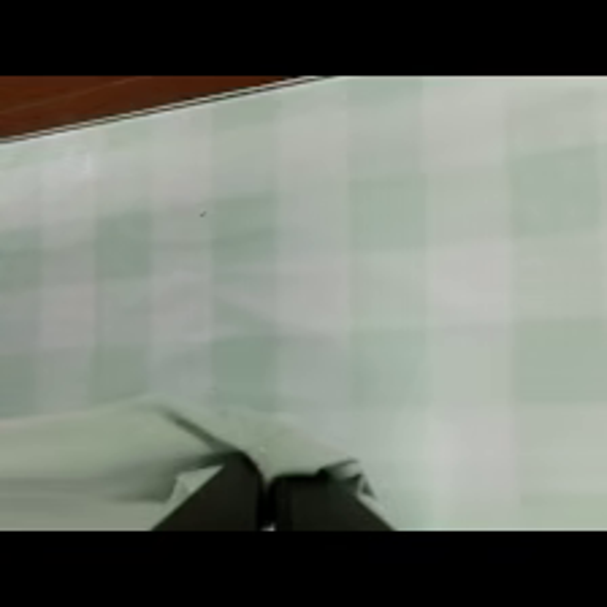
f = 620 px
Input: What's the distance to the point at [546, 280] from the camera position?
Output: About 28.9 centimeters.
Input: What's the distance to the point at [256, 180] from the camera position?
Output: About 34.2 centimeters.
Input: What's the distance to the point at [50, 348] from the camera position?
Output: About 37.8 centimeters.
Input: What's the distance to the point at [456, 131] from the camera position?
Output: About 30.8 centimeters.
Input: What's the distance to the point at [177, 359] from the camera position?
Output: About 34.9 centimeters.
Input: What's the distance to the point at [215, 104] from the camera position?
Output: About 35.2 centimeters.
